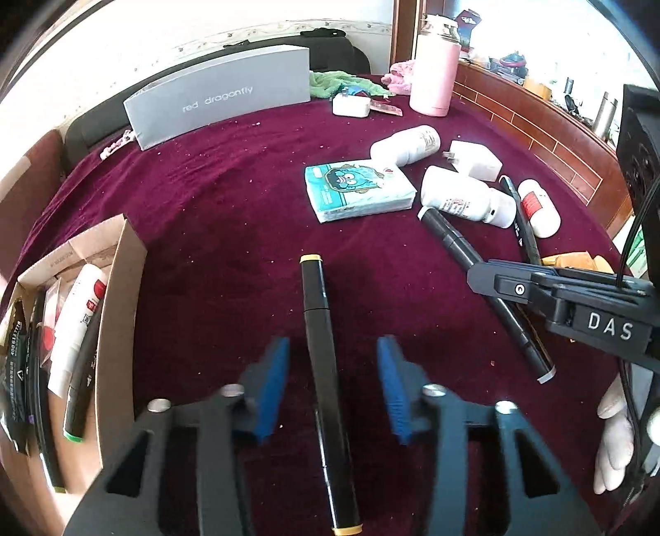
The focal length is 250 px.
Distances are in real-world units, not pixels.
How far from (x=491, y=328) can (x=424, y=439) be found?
9.6cm

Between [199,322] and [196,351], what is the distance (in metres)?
0.018

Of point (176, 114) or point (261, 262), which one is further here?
point (176, 114)

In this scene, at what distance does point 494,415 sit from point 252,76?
1.367 feet

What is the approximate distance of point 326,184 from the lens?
17.0 cm

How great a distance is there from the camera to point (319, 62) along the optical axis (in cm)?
96.9

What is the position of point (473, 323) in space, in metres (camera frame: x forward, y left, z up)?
(0.129, -0.083, -0.026)

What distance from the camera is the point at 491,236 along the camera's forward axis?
170 millimetres

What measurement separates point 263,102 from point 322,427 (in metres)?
0.397

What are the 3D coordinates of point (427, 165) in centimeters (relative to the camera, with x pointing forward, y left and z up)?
(22.1, -9.6, 11.4)

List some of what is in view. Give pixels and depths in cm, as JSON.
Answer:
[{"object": "grey box", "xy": [223, 97], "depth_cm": 26.7}, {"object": "tissue pack", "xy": [357, 190], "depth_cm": 16.6}, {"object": "pink flask", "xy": [433, 74], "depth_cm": 25.9}, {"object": "cardboard box", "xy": [119, 313], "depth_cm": 10.7}, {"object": "black yellow-capped marker", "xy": [320, 330], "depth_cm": 11.4}]

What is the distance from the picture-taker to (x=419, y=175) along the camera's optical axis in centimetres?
21.0

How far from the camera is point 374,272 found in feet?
0.491

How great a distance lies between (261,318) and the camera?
132mm

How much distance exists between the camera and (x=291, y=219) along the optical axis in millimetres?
175

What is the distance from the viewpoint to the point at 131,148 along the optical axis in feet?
0.936

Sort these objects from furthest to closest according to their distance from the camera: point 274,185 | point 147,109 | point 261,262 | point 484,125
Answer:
point 484,125 > point 147,109 > point 274,185 > point 261,262

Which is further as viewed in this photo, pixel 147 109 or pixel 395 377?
pixel 147 109
